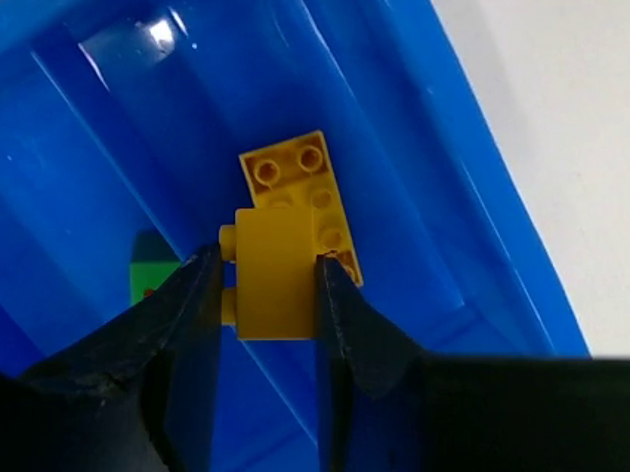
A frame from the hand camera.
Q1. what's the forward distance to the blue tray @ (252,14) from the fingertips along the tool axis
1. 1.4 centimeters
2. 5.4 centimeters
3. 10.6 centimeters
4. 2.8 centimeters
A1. 3.

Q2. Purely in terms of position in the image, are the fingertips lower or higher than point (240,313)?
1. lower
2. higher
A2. 2.

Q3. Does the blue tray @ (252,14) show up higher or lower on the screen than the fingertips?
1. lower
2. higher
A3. 2.

